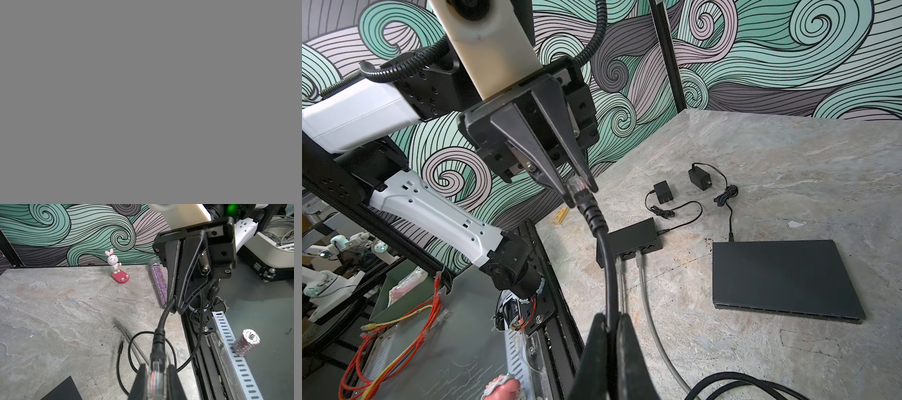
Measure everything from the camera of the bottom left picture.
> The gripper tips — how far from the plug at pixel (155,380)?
Looks like 0.8 cm.
